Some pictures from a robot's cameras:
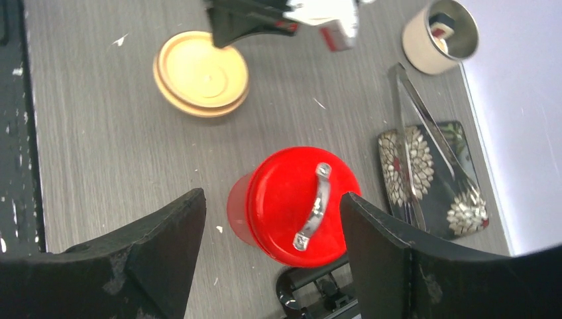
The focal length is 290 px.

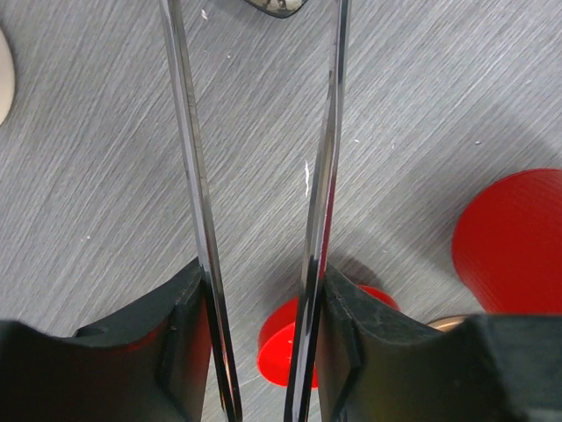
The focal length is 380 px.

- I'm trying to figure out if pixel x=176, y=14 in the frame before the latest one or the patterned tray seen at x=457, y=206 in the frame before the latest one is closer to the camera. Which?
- Pixel x=176, y=14 in the frame before the latest one
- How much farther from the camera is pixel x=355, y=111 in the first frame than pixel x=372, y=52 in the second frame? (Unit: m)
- 0.235 metres
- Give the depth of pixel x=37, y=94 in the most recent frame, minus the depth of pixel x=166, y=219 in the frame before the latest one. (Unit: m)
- 0.154 metres
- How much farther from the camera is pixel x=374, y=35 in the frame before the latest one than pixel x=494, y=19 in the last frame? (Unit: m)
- 0.284 metres
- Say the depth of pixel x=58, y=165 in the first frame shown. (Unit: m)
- 0.333 metres
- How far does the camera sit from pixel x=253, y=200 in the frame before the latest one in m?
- 0.241 metres
